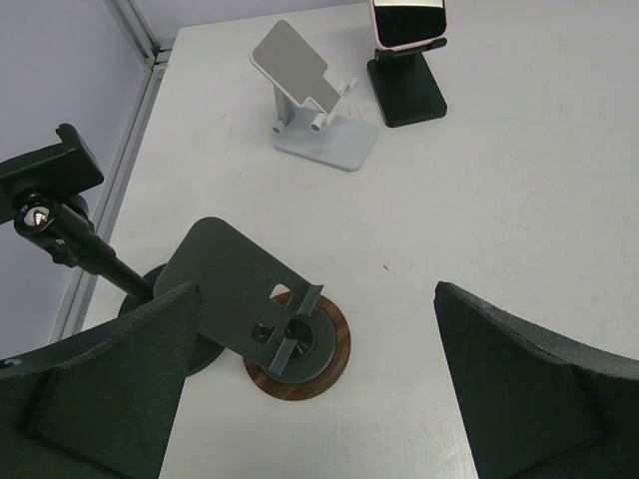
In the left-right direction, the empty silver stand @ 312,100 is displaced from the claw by 0.8 centimeters left.
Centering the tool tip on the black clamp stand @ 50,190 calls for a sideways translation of 16.2 centimeters left.
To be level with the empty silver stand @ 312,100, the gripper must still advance 26.7 centimeters.
